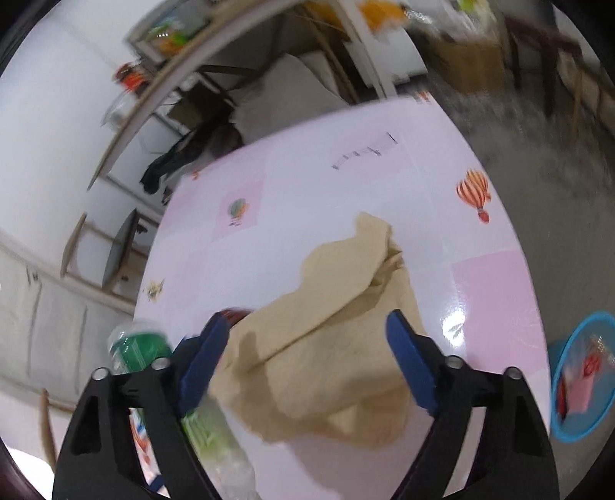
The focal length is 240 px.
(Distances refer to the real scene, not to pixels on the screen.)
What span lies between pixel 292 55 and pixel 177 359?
1.18m

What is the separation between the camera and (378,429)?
12.3cm

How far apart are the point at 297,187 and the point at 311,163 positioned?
0.04 m

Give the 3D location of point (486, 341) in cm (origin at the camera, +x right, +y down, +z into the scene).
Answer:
(12.4, 5.9, 11.7)

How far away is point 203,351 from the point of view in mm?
83

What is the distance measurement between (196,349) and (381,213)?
182 millimetres

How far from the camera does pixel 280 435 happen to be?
11.5 centimetres

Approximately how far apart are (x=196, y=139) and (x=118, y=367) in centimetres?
92.1

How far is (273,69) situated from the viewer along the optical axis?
2.684 feet

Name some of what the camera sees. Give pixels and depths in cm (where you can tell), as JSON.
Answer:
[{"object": "red can", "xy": [234, 313]}, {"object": "crumpled brown paper bag", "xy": [338, 346]}, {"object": "blue waste bin", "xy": [580, 376]}, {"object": "bottle", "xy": [142, 346], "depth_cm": 16.2}]

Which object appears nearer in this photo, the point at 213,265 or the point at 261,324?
the point at 261,324

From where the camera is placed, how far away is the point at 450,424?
0.138 feet

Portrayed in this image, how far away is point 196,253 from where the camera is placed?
340mm

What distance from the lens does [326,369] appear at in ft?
0.40

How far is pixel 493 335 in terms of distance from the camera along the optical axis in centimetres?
11.6

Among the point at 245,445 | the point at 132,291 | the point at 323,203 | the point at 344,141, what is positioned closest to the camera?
the point at 245,445

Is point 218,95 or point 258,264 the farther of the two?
point 218,95

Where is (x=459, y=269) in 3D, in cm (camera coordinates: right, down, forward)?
(11.5, 1.1, 14.9)
